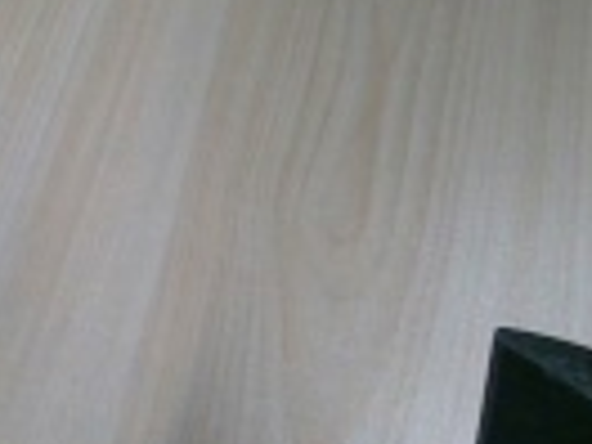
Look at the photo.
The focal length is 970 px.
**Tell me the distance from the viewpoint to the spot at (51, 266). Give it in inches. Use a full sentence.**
From the lens, the spot at (51, 266) is about 7.6 in away.

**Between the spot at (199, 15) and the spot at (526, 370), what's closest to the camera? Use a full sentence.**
Comparing the spot at (199, 15) and the spot at (526, 370), the smaller distance from the camera belongs to the spot at (526, 370).

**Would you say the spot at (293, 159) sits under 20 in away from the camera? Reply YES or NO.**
YES

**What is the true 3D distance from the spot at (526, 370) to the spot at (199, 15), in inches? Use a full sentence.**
A string stretched from the spot at (526, 370) to the spot at (199, 15) would measure 6.5 in.

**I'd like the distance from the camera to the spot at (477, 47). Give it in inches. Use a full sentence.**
The spot at (477, 47) appears at a camera distance of 10.0 in.

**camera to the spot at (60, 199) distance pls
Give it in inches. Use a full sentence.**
In camera coordinates, the spot at (60, 199) has a depth of 8.0 in.

